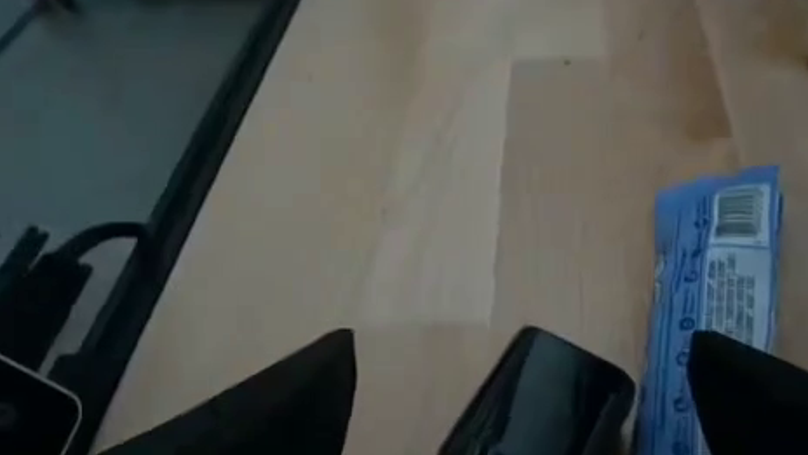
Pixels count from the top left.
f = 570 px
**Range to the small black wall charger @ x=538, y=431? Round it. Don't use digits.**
twelve centimetres

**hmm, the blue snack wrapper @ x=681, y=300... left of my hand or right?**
right

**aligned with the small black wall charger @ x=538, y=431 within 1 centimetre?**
no

